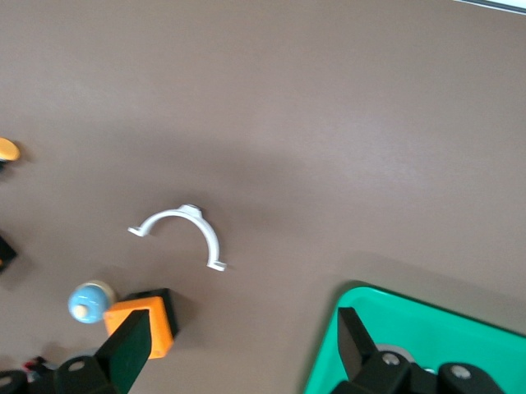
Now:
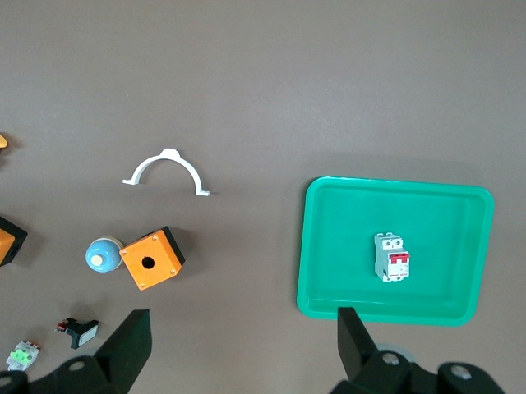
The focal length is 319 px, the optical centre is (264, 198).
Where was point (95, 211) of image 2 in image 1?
[94, 251]
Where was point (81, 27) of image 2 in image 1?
[126, 45]
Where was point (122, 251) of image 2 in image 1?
[108, 312]
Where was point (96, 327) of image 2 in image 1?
hidden
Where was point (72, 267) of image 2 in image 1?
[56, 303]
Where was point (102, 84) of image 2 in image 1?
[133, 114]
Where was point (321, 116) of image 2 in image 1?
[381, 211]
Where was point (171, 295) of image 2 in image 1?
[154, 364]
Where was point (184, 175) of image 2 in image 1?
[201, 238]
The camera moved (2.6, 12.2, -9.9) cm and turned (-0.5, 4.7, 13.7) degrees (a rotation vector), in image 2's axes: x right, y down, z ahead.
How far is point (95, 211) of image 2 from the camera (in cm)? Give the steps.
In image 1: (94, 251)
Lens distortion: small
Without the rotation = (94, 251) rotated by (0.5, -4.7, -13.7) degrees = (78, 294)
Parallax in y = 294 - 211 = 83 px
Pixels from centre = 294 - 198 = 96 px
Depth = (focal length * move down - pixels from centre * move ahead) / parallax = (319 * 12.2 - 96 * (-9.9)) / 83 = (3891.8 - (-950.4)) / 83 = 4842.2 / 83 = 58.3 cm
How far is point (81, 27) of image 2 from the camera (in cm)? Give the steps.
In image 1: (126, 45)
Lens distortion: small
Without the rotation = (126, 45) rotated by (0.5, -4.7, -13.7) degrees = (58, 77)
Parallax in y = 77 - 27 = 50 px
Pixels from centre = 77 - 198 = -121 px
Depth = (focal length * move down - pixels from centre * move ahead) / parallax = (319 * 12.2 - (-121) * (-9.9)) / 50 = (3891.8 - 1197.9) / 50 = 2693.9 / 50 = 53.9 cm
